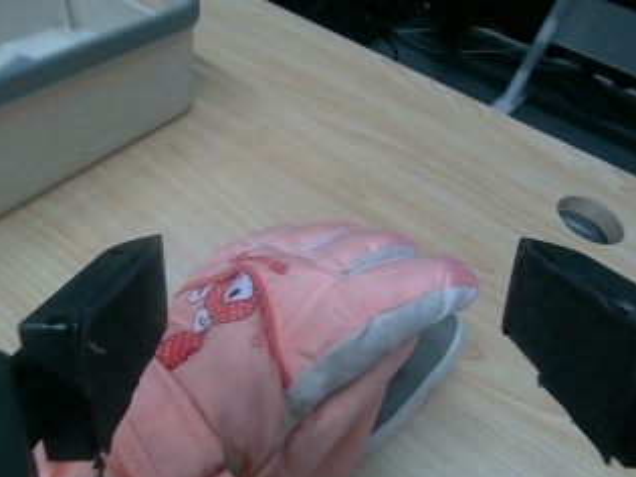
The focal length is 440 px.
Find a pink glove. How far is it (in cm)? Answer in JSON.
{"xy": [303, 310], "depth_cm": 15.4}
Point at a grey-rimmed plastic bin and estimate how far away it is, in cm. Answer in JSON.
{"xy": [83, 61], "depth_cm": 24.6}
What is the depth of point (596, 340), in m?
0.069
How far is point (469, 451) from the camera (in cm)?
21.5
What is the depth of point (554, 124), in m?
1.491
